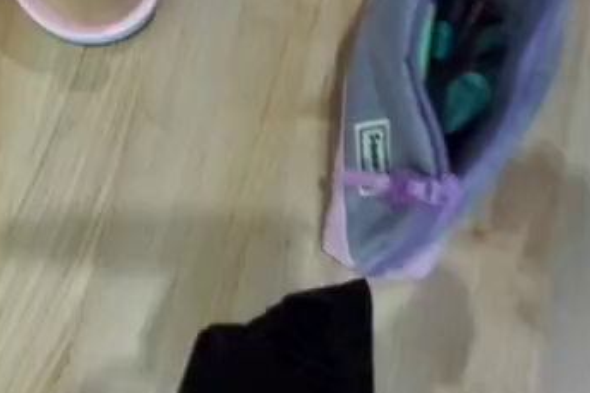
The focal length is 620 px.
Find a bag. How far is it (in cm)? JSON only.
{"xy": [393, 162], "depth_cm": 32.7}
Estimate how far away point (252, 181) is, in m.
0.374
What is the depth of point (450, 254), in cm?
40.0
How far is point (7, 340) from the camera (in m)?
0.336
